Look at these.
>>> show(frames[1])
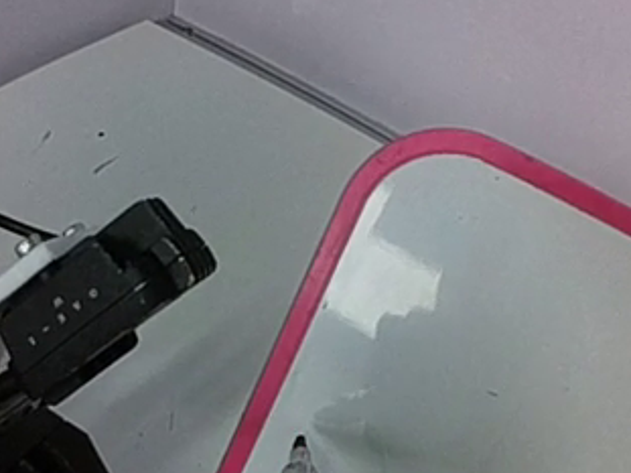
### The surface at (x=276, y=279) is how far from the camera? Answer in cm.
Measured from the camera, the surface at (x=276, y=279) is 46.0 cm away.

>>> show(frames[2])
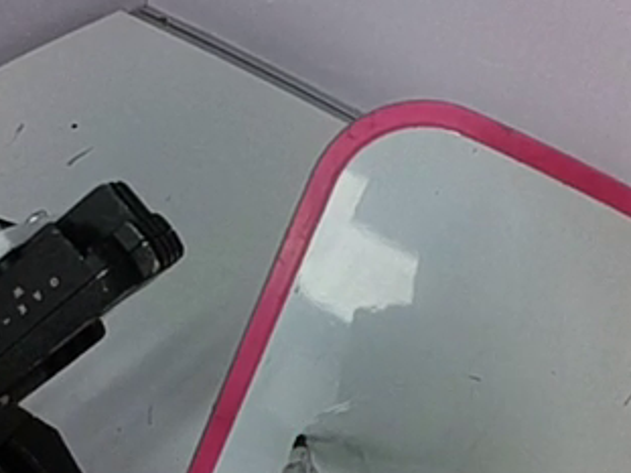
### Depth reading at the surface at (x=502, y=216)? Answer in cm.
The distance from the camera to the surface at (x=502, y=216) is 14.2 cm.

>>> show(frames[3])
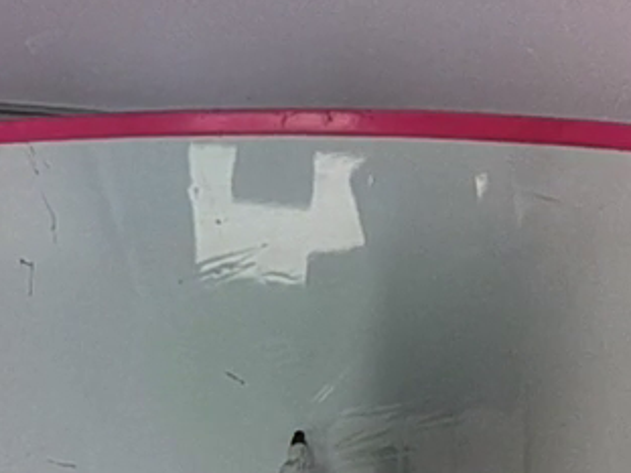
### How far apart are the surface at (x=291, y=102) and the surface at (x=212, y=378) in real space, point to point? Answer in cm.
Between the surface at (x=291, y=102) and the surface at (x=212, y=378), the distance is 46.4 cm.

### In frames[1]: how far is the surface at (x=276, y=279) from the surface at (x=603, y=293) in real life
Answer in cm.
The distance of the surface at (x=603, y=293) from the surface at (x=276, y=279) is about 32.8 cm.

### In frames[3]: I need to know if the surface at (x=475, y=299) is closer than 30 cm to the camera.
Yes

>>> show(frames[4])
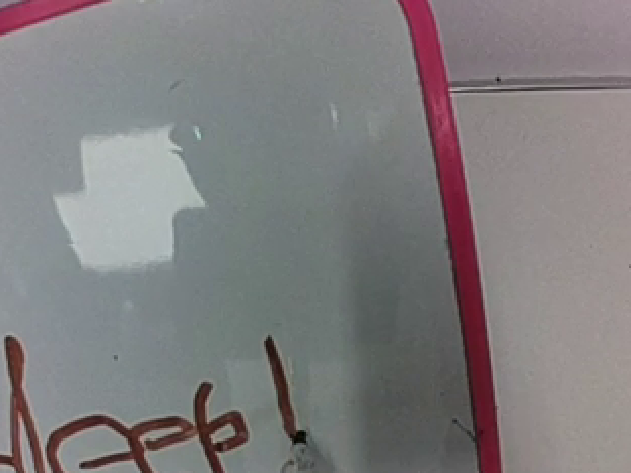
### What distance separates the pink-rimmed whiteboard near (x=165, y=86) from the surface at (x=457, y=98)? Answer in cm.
The 3D distance between the pink-rimmed whiteboard near (x=165, y=86) and the surface at (x=457, y=98) comes to 37.2 cm.

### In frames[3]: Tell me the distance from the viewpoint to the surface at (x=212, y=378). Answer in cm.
The distance between the lens and the surface at (x=212, y=378) is 15.5 cm.

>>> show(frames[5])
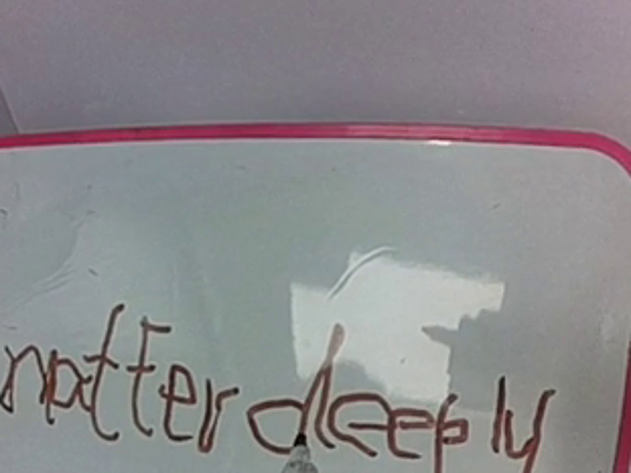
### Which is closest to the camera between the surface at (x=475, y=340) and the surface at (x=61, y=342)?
In the comparison between the surface at (x=475, y=340) and the surface at (x=61, y=342), the closer to the camera is the surface at (x=475, y=340).

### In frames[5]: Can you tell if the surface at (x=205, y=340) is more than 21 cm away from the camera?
Yes

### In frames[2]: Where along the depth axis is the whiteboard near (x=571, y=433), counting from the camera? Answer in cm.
Relative to the camera, the whiteboard near (x=571, y=433) sits at a depth of 14.2 cm.

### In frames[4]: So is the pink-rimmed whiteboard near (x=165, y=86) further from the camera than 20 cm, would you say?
No

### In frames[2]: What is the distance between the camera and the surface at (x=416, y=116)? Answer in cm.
The surface at (x=416, y=116) is at a depth of 14.4 cm.

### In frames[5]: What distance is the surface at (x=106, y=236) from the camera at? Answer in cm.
The camera is separated from the surface at (x=106, y=236) by 27.7 cm.

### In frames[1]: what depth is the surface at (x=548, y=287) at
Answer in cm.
The picture puts the surface at (x=548, y=287) at a depth of 14.7 cm.

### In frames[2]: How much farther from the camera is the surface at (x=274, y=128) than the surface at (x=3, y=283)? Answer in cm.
From the camera, the surface at (x=274, y=128) is more distant than the surface at (x=3, y=283) by 42.3 cm.

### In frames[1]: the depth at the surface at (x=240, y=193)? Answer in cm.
The surface at (x=240, y=193) has a depth from the camera of 51.5 cm.

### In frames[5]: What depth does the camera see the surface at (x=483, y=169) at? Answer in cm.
Seen from the camera, the surface at (x=483, y=169) lies at a depth of 23.3 cm.

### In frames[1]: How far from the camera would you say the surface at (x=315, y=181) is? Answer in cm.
The estimated depth of the surface at (x=315, y=181) from the camera is 54.0 cm.

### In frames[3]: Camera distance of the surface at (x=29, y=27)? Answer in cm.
The depth of the surface at (x=29, y=27) is 63.5 cm.

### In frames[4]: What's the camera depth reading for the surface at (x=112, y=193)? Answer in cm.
The surface at (x=112, y=193) sits 14.8 cm from the camera.

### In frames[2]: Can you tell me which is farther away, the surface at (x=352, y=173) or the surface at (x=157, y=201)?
Comparing the surface at (x=157, y=201) and the surface at (x=352, y=173), the more distant object is the surface at (x=157, y=201).

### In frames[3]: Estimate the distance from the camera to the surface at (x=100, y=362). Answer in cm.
The surface at (x=100, y=362) has a depth from the camera of 15.9 cm.

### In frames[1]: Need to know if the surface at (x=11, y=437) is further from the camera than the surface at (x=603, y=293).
Yes

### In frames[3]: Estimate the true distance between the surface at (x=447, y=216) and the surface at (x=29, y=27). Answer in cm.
Straight-line distance, the surface at (x=447, y=216) to the surface at (x=29, y=27): 61.6 cm.

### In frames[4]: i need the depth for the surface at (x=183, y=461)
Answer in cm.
The z-distance from the camera to the surface at (x=183, y=461) is 16.2 cm.

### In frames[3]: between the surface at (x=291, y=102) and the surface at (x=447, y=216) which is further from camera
Between the surface at (x=291, y=102) and the surface at (x=447, y=216), the one lying at greater depth is the surface at (x=291, y=102).

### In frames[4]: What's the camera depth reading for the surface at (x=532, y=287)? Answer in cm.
The z-distance from the camera to the surface at (x=532, y=287) is 36.9 cm.

